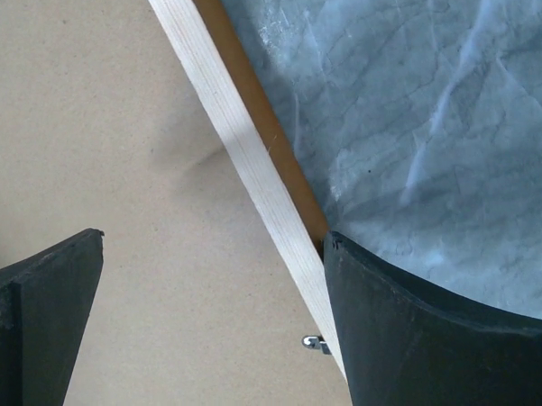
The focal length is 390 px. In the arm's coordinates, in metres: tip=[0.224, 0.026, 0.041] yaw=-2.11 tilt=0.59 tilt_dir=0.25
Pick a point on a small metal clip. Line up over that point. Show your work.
Small metal clip: pixel (312, 342)
Spot straight below the gripper: (239, 204)
Gap right in the picture ≈ 0.039 m
Gap up in the picture ≈ -0.065 m
Picture right, in the arm's axes = (cos(yaw), sin(yaw)) = (cos(-2.11), sin(-2.11)) = (-0.513, -0.858)
Picture up, in the arm's axes = (-sin(yaw), cos(yaw)) = (0.858, -0.513)
Move = gap right · picture right + gap up · picture up = 0.039 · (-0.513, -0.858) + (-0.065) · (0.858, -0.513) = (-0.076, 0.000) m
Target = tip + move = (0.224, 0.026) + (-0.076, 0.000) = (0.148, 0.026) m
Length of the move = √((-0.076)² + 0.000²) = 0.076 m
Lined up to begin with (within 0.02 m)? 0.076 ≥ 0.02, so no
